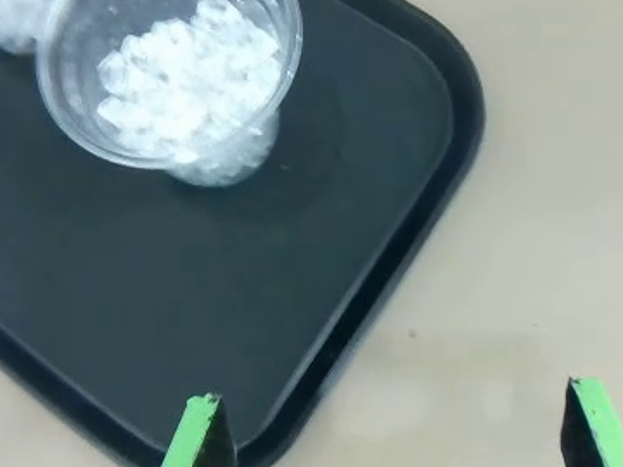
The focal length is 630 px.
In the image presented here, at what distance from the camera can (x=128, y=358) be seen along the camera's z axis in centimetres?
29.2

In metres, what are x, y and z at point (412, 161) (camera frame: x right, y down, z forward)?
(0.047, -0.033, 0.290)

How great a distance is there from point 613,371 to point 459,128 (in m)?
0.14

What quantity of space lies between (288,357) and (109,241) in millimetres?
105

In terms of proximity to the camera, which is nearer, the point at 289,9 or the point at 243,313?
the point at 289,9

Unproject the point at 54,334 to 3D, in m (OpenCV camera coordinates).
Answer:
(-0.129, 0.051, 0.297)

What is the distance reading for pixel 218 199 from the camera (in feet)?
0.98

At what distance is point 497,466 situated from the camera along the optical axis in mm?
269

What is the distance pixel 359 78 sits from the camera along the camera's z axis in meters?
0.30

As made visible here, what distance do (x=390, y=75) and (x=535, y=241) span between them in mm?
105

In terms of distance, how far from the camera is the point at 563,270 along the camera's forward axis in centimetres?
27.7

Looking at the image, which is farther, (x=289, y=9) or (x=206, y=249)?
(x=206, y=249)

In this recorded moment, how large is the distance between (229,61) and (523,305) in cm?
16.8

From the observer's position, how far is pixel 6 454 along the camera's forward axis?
0.971 ft

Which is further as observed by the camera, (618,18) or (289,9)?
(618,18)

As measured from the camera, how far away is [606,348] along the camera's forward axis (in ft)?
0.89

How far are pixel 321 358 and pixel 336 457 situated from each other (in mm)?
47

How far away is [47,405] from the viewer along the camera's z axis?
0.29m

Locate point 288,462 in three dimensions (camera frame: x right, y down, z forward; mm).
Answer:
(-11, 106, 280)

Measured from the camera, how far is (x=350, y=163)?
29.3 cm

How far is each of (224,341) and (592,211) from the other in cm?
18.4
